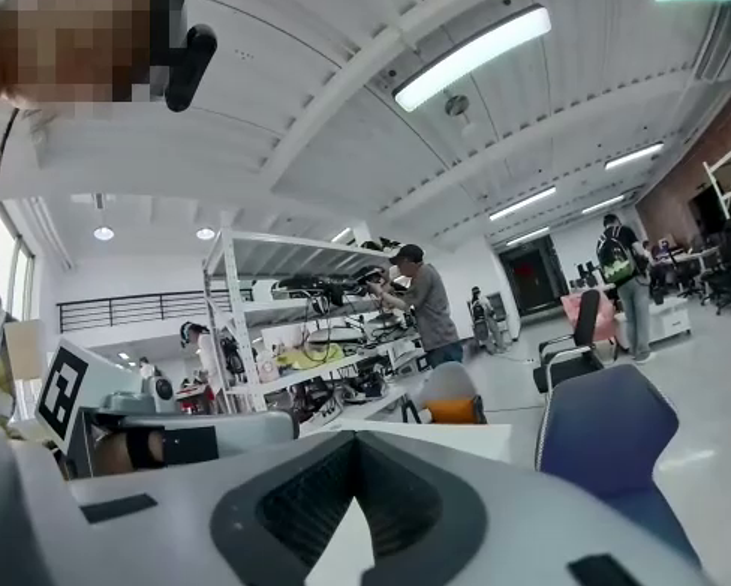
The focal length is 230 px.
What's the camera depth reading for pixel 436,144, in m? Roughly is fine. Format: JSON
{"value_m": 2.4}

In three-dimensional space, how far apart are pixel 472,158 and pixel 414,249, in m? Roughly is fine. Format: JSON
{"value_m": 2.0}

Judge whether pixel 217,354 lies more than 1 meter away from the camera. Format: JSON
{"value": true}

